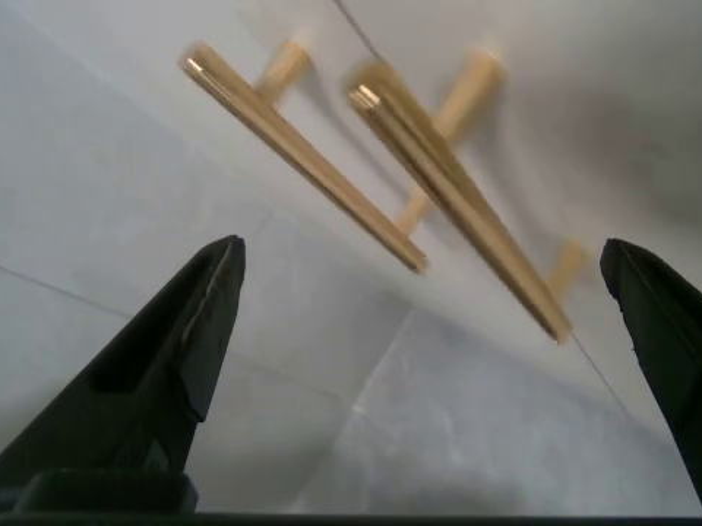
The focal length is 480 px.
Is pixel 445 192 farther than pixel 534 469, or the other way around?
pixel 534 469

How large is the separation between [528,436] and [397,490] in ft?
0.789

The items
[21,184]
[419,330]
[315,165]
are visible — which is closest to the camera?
[315,165]

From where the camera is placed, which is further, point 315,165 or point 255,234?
point 255,234

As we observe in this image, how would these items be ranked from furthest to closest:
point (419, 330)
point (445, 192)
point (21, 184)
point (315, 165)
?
point (419, 330)
point (21, 184)
point (315, 165)
point (445, 192)

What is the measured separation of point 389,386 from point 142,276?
0.481 meters

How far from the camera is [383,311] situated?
824 millimetres

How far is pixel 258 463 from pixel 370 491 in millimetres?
195

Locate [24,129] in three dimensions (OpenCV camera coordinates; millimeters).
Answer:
(-284, -117, 443)

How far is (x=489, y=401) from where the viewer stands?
746 mm

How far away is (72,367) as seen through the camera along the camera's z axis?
56.8cm

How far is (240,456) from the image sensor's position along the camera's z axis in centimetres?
77.2

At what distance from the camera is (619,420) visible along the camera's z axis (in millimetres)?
621

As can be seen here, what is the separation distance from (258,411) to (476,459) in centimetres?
34.3

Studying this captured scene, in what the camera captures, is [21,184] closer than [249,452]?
Yes

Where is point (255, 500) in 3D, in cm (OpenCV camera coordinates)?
(-16.3, 40.8, 83.9)

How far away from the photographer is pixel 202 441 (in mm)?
717

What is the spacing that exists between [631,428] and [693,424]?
0.641 m

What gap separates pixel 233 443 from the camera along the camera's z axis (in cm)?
75.4

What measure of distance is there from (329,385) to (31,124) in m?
0.561

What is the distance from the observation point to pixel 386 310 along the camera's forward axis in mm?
829

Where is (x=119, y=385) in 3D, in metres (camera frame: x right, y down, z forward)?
(-0.040, 0.021, 0.086)

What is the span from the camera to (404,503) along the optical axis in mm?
767
